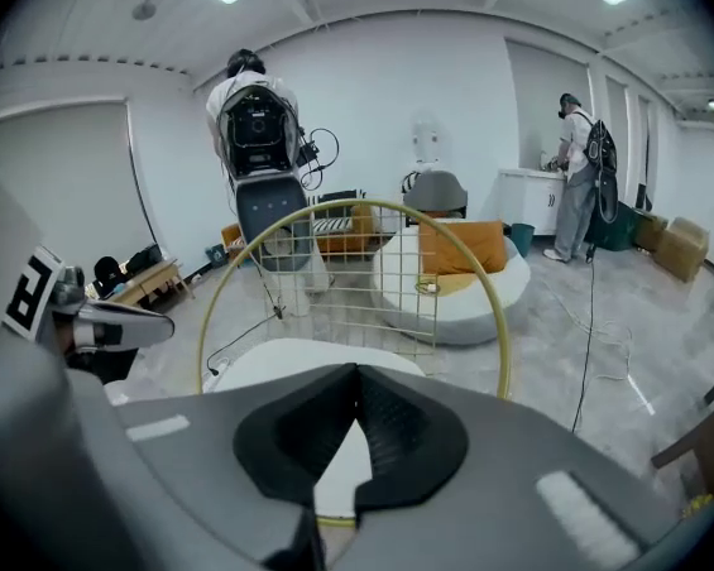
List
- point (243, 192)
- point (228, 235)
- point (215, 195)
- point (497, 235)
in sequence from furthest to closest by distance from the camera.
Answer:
point (215, 195)
point (228, 235)
point (497, 235)
point (243, 192)

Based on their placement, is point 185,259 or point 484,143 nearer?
point 484,143

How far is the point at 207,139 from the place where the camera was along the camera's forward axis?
1.931m

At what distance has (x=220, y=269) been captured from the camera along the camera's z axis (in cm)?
242.1

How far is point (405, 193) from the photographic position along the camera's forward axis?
54.63 inches

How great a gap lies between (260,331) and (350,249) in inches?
42.82

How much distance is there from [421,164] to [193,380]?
2.568 metres

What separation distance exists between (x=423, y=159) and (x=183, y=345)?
2.700m

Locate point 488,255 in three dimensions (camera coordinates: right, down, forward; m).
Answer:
(0.760, -0.164, 0.971)

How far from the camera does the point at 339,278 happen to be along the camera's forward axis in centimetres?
167.7

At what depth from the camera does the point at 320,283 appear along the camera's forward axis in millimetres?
1495

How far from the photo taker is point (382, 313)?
1.126m

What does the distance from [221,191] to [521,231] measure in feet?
12.680

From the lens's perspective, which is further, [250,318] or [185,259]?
[185,259]

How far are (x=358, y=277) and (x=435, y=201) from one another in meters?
0.858

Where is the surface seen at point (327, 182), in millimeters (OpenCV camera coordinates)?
(-355, -1246, 2121)

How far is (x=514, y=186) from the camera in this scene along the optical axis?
59.20 inches

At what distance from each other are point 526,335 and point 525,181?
1.546 meters

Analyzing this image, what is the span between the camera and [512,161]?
1547 millimetres

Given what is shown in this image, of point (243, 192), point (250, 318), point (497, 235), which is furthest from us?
point (250, 318)

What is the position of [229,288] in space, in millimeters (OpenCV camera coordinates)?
(-1377, 48, 1852)

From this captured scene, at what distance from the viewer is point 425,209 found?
126.8 centimetres

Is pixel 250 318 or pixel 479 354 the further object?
pixel 250 318
